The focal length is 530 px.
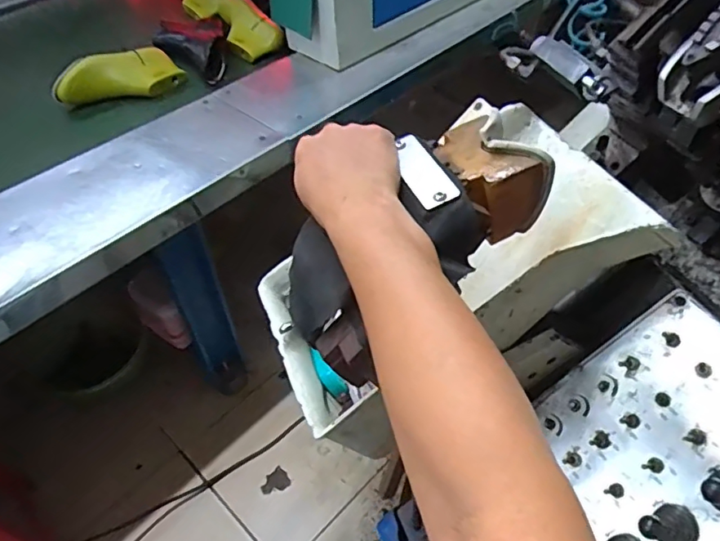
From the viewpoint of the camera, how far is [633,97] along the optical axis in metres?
0.569

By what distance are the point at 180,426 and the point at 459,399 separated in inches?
50.55

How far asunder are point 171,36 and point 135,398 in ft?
2.873

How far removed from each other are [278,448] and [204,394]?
244 mm

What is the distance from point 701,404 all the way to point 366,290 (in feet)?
1.354

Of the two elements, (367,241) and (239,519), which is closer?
(367,241)

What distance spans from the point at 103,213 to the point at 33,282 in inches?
5.79

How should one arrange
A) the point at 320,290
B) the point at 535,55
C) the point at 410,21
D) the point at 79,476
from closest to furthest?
the point at 320,290, the point at 535,55, the point at 410,21, the point at 79,476

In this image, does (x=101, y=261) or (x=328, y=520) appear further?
(x=328, y=520)

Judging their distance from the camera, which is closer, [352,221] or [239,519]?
[352,221]

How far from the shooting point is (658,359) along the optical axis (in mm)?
583

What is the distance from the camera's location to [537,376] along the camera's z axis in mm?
647

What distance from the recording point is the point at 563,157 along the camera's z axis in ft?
2.058

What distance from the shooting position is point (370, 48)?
1096mm

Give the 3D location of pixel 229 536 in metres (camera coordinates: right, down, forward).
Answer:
(-0.301, 0.613, 1.233)

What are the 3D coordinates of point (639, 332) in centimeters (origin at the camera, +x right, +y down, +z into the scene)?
(31.5, 6.9, 60.2)

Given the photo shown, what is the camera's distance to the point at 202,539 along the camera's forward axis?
122.8 centimetres

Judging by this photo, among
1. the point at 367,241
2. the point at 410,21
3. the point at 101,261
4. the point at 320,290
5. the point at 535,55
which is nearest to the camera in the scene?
the point at 367,241

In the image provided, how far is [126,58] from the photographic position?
3.535ft

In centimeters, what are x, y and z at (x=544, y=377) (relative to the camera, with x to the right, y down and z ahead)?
(22.6, 13.1, 65.4)

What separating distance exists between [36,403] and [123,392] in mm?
191

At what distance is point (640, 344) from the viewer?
59.8 centimetres

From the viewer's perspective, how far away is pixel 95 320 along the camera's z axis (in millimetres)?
1293
